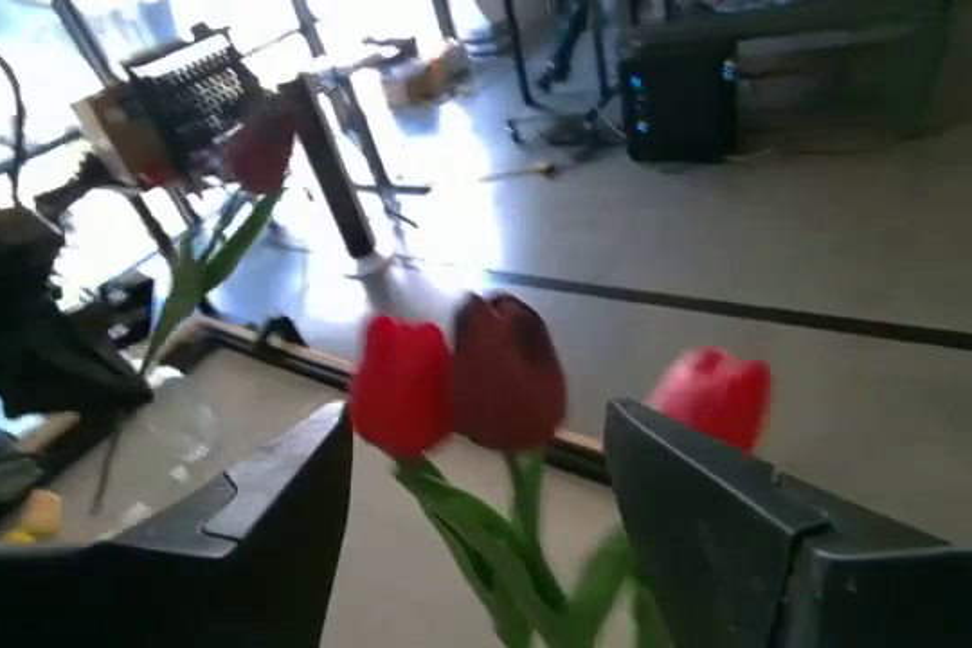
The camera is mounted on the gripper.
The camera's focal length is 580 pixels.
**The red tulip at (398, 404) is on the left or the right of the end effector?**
left

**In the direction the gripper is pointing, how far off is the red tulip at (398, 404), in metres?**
about 0.040 m

